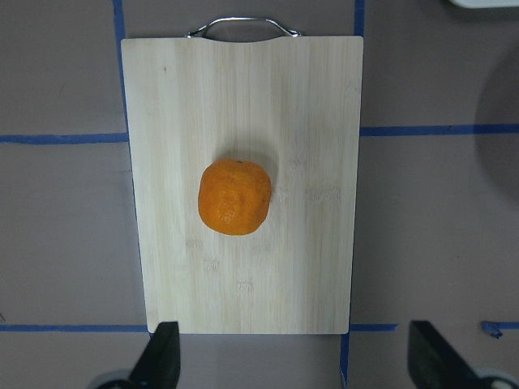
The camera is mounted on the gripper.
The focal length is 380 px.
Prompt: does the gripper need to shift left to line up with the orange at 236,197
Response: Yes.

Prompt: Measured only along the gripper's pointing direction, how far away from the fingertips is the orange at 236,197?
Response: About 0.188 m, forward only.

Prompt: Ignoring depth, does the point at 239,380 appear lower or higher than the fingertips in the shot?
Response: The point at 239,380 is lower in the shot.

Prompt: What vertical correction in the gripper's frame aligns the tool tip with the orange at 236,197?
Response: The gripper should go 0.037 m up.

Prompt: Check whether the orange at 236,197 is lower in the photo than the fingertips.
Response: No.

